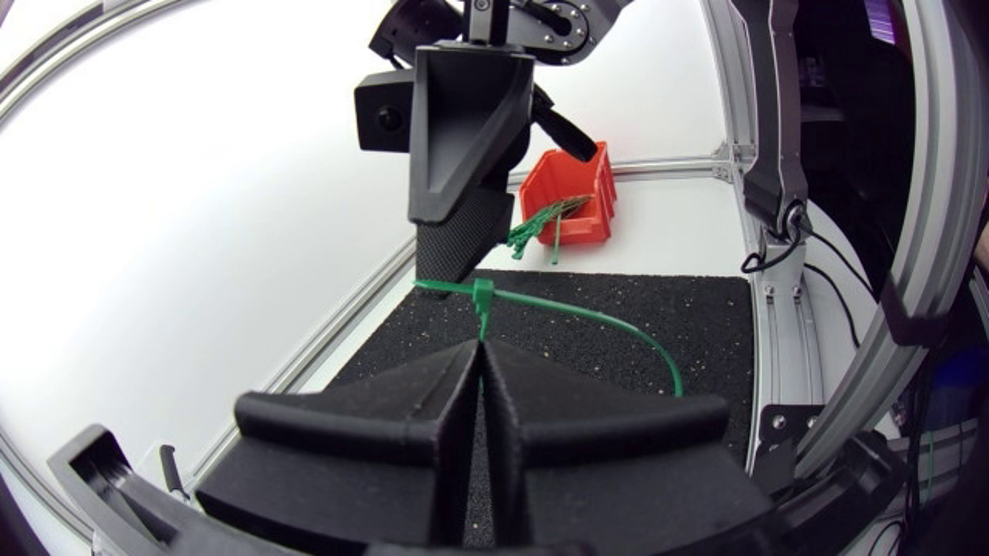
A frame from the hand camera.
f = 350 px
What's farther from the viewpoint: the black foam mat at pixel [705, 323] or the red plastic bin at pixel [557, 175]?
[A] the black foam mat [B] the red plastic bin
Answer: [B]
